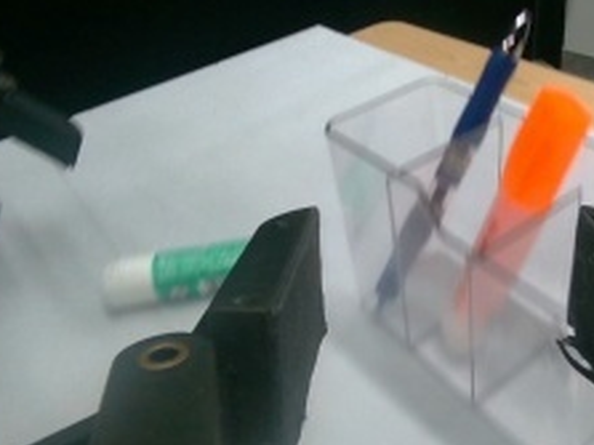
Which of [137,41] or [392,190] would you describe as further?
[137,41]

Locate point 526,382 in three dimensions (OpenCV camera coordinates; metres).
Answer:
(0.077, 0.054, 0.185)

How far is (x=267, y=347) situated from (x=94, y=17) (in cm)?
100.9

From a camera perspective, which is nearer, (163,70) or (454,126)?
(454,126)

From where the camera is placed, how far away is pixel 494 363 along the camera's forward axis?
0.197 meters

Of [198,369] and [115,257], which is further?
[115,257]

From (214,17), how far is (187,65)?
10.3cm

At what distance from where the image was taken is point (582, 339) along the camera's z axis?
0.299ft

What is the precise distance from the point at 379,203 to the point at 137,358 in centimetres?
15.9

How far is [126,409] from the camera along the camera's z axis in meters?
0.062

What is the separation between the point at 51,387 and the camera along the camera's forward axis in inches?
11.53

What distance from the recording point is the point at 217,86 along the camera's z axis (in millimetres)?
539

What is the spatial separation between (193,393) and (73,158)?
27.8cm

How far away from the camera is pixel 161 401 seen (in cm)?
6.3

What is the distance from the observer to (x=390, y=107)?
247mm

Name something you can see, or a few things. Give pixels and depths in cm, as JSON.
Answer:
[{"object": "orange marker", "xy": [526, 185], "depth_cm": 20.0}, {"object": "blue pen", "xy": [459, 163], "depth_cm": 22.4}]

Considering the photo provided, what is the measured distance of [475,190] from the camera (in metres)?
0.240

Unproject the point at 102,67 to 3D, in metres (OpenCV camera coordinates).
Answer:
(-0.309, -0.251, 1.004)
